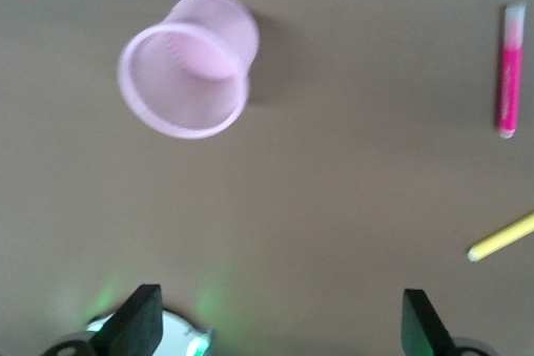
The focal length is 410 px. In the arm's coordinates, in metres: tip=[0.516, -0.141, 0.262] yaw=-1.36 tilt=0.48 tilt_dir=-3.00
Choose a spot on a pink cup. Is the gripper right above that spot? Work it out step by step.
Pink cup: pixel (187, 64)
Where the gripper would land: (306, 73)
Offset right in the image ≈ -0.110 m
Offset up in the image ≈ 0.012 m
Image right, in the arm's axes = (cos(yaw), sin(yaw)) = (cos(-1.36), sin(-1.36)) = (0.209, -0.978)
Image up, in the arm's axes = (-sin(yaw), cos(yaw)) = (0.978, 0.209)
Move = offset right · image right + offset up · image up = -0.110 · (0.209, -0.978) + 0.012 · (0.978, 0.209) = (-0.011, 0.110) m
Goal = tip + move = (0.516, -0.141) + (-0.011, 0.110) = (0.505, -0.031) m
Distance to move = √((-0.011)² + 0.110²) = 0.111 m
Lined up (within 0.02 m)? 0.111 ≥ 0.02, so no
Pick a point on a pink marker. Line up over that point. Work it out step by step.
Pink marker: pixel (510, 69)
Where the gripper would land: (306, 73)
Offset right in the image ≈ 0.189 m
Offset up in the image ≈ 0.006 m
Image right, in the arm's axes = (cos(yaw), sin(yaw)) = (cos(-1.36), sin(-1.36)) = (0.209, -0.978)
Image up, in the arm's axes = (-sin(yaw), cos(yaw)) = (0.978, 0.209)
Move = offset right · image right + offset up · image up = 0.189 · (0.209, -0.978) + 0.006 · (0.978, 0.209) = (0.045, -0.184) m
Goal = tip + move = (0.516, -0.141) + (0.045, -0.184) = (0.561, -0.325) m
Distance to move = √(0.045² + (-0.184)²) = 0.189 m
Already lined up (within 0.02 m)? 0.189 ≥ 0.02, so no
